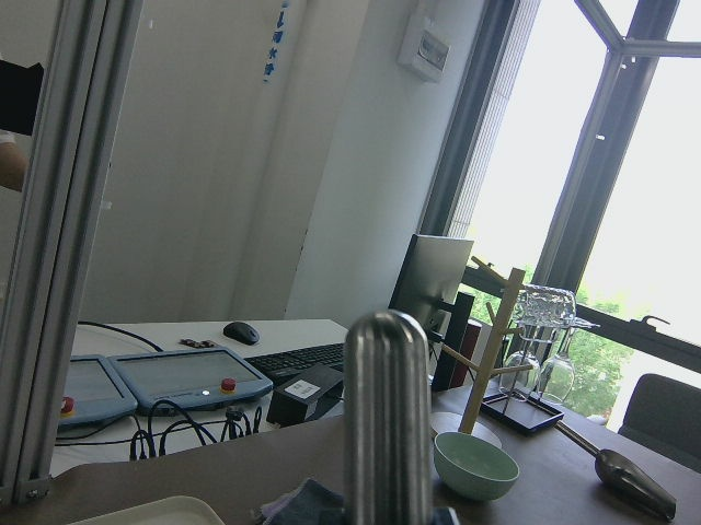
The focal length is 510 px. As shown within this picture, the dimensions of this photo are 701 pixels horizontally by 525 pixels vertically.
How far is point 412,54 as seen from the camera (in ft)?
8.253

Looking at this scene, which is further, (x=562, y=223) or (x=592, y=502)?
(x=562, y=223)

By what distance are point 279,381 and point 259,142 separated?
1625mm

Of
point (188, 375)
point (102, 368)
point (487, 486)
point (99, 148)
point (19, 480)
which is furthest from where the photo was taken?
point (188, 375)

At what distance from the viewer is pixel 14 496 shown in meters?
0.514

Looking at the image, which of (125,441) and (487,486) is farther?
(125,441)

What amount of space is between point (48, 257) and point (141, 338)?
2.658 ft

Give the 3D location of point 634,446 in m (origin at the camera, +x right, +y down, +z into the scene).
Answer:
(0.649, 0.416, 1.162)

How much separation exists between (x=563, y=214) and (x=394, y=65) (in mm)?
1501

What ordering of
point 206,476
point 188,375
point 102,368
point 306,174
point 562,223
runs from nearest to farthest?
point 206,476
point 102,368
point 188,375
point 562,223
point 306,174

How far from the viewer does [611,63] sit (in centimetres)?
128.4

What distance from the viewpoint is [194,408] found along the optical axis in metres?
0.986

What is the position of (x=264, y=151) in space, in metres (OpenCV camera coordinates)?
(-0.433, -0.571, 2.548)

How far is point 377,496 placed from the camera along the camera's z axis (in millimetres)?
109

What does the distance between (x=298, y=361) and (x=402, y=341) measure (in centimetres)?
125.1

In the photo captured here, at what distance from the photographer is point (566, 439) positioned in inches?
43.31

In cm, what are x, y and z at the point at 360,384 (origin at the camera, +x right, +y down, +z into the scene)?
(0.2, 2.7, 11.6)

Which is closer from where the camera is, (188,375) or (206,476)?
(206,476)

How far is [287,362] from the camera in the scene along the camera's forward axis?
130.4 centimetres

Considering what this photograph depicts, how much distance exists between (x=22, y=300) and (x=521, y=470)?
2.669ft

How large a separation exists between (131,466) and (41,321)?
0.237 m

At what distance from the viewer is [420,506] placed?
110 mm

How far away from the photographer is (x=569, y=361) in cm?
122.4
